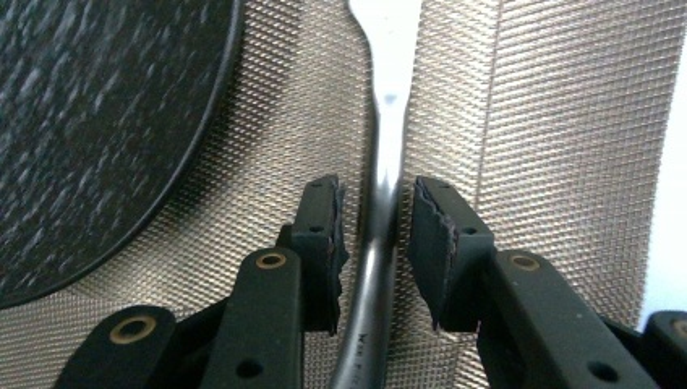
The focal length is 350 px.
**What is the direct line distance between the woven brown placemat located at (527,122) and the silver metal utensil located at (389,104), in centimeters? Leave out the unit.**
4.2

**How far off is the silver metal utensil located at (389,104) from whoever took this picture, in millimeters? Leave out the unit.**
108

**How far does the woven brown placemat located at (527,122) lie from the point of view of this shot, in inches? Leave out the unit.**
4.2

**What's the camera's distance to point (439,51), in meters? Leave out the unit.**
0.106

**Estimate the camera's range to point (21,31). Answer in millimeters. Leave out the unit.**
108

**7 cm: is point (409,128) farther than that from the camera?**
yes

